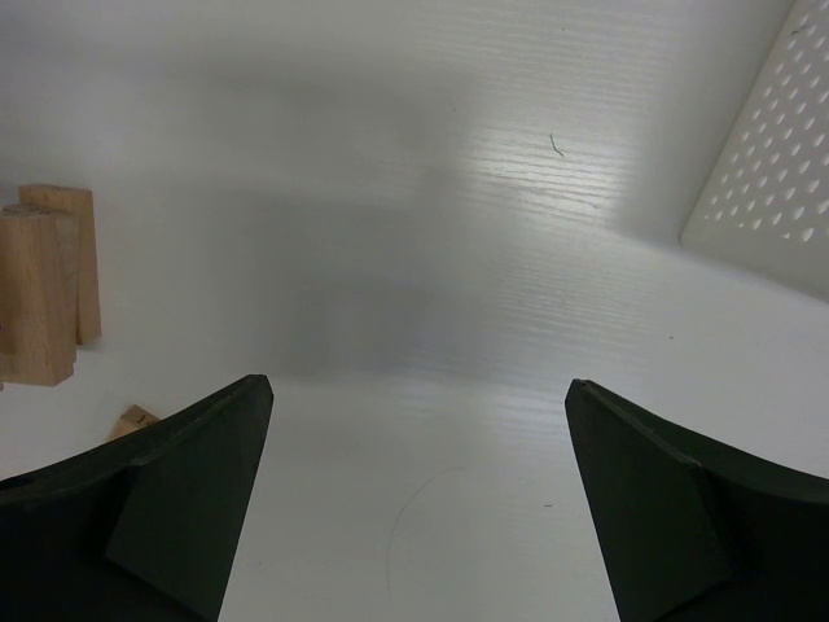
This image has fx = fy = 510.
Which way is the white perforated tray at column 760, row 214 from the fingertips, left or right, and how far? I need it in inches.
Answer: right: 5.0
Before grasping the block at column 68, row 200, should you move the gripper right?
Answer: No
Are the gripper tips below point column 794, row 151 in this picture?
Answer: Yes
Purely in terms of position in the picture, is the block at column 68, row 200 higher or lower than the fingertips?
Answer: Higher
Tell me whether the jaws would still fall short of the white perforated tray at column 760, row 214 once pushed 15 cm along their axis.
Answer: No
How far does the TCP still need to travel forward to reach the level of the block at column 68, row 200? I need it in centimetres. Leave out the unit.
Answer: 11.1
